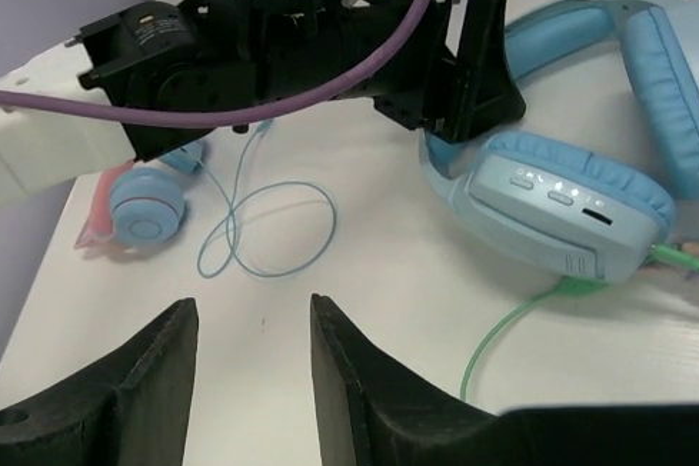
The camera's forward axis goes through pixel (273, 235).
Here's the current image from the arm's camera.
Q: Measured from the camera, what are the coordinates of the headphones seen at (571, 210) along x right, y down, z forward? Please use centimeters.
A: [14.5, -1.2, 27.3]
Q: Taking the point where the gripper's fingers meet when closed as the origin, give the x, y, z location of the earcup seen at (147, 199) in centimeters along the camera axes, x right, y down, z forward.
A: [-12.0, -5.6, 41.8]
